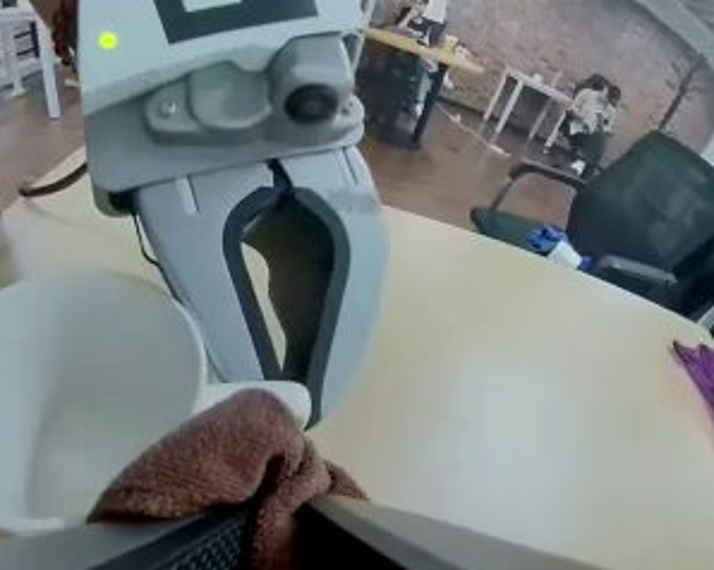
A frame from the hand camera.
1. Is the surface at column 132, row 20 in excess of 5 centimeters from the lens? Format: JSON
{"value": true}
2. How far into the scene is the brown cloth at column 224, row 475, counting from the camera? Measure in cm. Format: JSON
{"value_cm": 8.4}
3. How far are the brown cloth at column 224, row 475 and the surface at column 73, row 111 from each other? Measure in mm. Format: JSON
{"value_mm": 2906}
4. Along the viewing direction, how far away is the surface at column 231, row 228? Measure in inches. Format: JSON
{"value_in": 4.8}
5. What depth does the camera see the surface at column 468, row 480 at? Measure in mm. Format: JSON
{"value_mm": 210}
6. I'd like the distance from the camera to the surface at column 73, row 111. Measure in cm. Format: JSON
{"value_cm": 189.2}
